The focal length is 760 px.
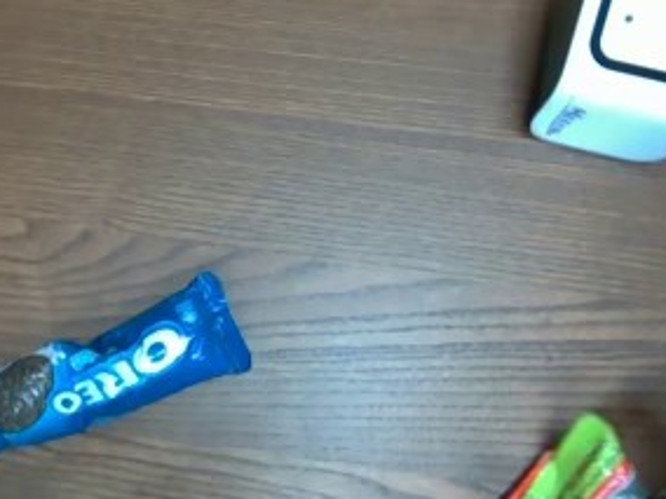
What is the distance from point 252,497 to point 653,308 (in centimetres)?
27.1

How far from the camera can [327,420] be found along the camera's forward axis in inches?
17.86

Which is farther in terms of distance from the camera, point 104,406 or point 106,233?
point 106,233

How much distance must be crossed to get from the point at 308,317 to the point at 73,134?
0.19m

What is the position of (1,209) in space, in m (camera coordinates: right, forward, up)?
(-0.206, 0.448, 0.025)

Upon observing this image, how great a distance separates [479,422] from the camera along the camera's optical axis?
46.8 centimetres

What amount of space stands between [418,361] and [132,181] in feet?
0.68

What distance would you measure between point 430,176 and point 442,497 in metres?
0.20

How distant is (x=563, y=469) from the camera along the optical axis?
453mm

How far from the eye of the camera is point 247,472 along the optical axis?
44.0cm

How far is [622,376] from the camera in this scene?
1.600 ft

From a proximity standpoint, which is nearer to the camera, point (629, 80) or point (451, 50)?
point (629, 80)

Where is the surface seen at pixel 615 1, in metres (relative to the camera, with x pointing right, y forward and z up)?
(0.155, 0.456, 0.139)

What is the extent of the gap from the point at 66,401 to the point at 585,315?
0.31 m

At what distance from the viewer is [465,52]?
0.52 m

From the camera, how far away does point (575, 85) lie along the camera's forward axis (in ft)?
1.50

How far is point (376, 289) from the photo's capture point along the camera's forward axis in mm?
475

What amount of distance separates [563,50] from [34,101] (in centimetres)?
32.4

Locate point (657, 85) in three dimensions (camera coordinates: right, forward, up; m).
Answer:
(0.178, 0.458, 0.091)

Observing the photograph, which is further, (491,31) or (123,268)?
(491,31)

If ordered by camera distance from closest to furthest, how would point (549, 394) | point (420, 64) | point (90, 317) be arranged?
1. point (90, 317)
2. point (549, 394)
3. point (420, 64)

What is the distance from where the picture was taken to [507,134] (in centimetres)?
51.0

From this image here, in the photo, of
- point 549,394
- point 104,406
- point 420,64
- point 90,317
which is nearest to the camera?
point 104,406
